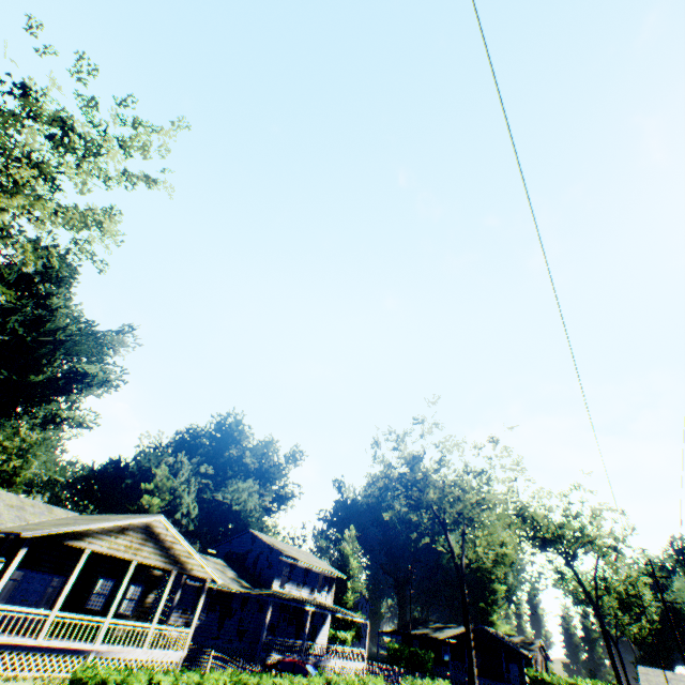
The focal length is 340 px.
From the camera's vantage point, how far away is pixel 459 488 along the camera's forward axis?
31.8 meters

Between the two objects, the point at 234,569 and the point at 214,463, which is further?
the point at 214,463

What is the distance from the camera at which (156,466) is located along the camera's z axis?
162ft

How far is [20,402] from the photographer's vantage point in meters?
43.7

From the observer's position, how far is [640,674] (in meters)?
45.4

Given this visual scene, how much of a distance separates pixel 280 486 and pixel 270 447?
9113mm

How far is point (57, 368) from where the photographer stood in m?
42.6

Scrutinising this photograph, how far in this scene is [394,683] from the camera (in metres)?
32.8

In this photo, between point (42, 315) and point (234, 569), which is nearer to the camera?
point (234, 569)

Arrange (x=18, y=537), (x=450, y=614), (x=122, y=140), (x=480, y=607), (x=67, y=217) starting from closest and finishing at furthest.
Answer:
1. (x=67, y=217)
2. (x=122, y=140)
3. (x=18, y=537)
4. (x=480, y=607)
5. (x=450, y=614)

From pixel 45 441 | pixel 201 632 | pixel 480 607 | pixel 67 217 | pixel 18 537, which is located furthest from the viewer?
pixel 480 607

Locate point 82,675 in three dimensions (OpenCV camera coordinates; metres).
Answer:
(-6.39, 8.21, 8.43)

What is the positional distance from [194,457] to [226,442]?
26.0ft

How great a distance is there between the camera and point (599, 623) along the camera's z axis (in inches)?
1858

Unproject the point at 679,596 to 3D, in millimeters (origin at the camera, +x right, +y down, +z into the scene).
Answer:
(63883, 48242, 65000)

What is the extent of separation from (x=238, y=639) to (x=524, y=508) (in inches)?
1769

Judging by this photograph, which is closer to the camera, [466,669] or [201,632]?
[201,632]

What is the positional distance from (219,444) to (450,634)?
48.8 metres

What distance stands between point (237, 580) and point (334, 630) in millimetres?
33496

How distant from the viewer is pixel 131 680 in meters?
8.70

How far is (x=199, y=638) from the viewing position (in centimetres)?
2658

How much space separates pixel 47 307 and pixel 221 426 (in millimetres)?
29564

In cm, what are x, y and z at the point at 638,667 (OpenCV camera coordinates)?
(4077, 4475, 4719)
